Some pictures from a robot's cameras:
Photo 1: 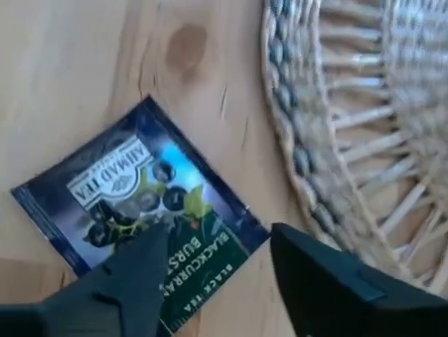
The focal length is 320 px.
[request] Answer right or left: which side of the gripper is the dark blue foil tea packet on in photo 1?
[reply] left
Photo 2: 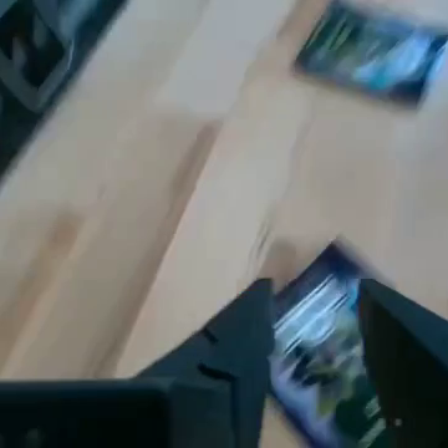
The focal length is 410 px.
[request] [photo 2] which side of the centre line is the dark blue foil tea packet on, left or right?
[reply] right
